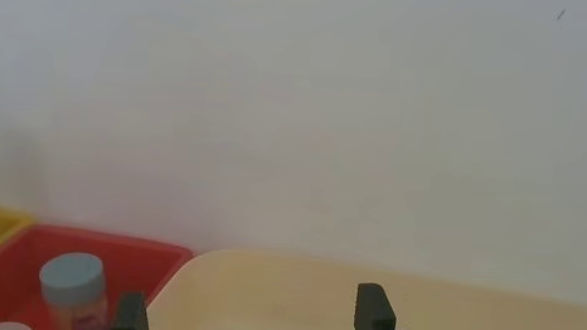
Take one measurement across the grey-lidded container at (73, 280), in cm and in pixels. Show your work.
Actual size ~ 4.5 cm
Edges: (48, 307), (106, 297)
Size in the image = sqrt((106 - 48)**2 + (307 - 297)**2) = 59 px
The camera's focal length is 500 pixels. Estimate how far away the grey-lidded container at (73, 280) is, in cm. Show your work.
Depth = focal length * actual size / size in the image = 500 * 4.5 / 59 = 38.1 cm
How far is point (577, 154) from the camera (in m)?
0.322
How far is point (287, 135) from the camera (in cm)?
39.6
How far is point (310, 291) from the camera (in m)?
0.429
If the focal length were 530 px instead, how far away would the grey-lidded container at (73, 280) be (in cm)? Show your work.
Depth = focal length * actual size / size in the image = 530 * 4.5 / 59 = 40.4 cm
